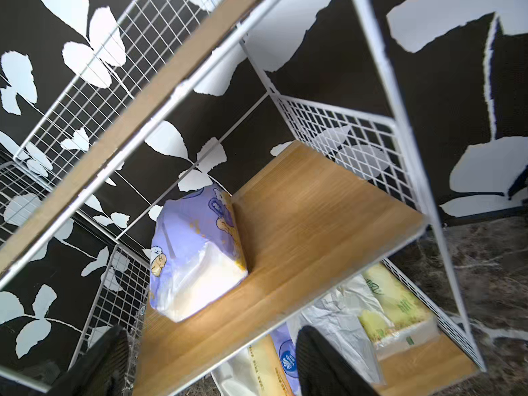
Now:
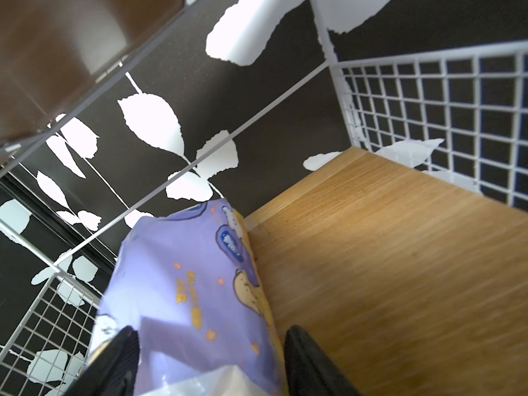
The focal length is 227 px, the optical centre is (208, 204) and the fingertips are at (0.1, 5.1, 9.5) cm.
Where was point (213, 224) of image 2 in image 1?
[206, 198]
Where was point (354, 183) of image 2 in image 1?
[289, 165]
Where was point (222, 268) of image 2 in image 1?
[211, 216]
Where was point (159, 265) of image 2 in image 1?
[180, 218]
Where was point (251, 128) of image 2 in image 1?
[231, 135]
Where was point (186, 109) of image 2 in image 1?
[185, 126]
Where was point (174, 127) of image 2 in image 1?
[178, 139]
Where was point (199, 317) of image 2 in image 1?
[198, 231]
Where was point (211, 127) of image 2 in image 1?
[204, 136]
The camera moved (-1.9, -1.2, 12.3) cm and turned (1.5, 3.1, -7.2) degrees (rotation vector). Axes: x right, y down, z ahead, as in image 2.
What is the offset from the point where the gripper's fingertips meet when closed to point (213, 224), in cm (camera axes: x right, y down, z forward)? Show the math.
In image 1: (206, 198)
Lens distortion: small, but non-square pixels can throw off triangulation
Depth by eye ≈ 14.8 cm
Right of the camera = (x - centre x) × depth / focal length = (213 - 208) × 14.8 / 227 = 0.3 cm
Down from the camera = (y - centre y) × depth / focal length = (224 - 204) × 14.8 / 227 = 1.3 cm
Offset = (right, down, depth) - fingertips = (0.3, 1.3, 14.8) - (0.1, 5.1, 9.5) = (0.2, -3.8, 5.3) cm
Would closing now pinch that exact spot? no
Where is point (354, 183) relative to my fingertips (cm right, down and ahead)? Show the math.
In image 1: (289, 165)
Lens distortion: small
Corrected for the turn = (289, 165) rotated by (-1.5, -3.1, 7.2) degrees = (279, 181)
Disparity in x = 279 - 354 = -75 px
Pixels from centre = 279 - 208 = 71 px
Depth = (focal length × move right - pixels from centre × move ahead) / disparity = (227 × (-1.9) - 71 × 12.3) / (-75) = (-431.3 - 873.3) / (-75) = -1304.6 / (-75) = 17.4 cm
Right of the camera = (x - centre x) × depth / focal length = (354 - 208) × 17.4 / 227 = 11.2 cm
Down from the camera = (y - centre y) × depth / focal length = (183 - 204) × 17.4 / 227 = -1.6 cm
Offset = (right, down, depth) - fingertips = (11.2, -1.6, 17.4) - (0.1, 5.1, 9.5) = (11.1, -6.7, 7.9) cm
Would closing now pinch that exact spot? no
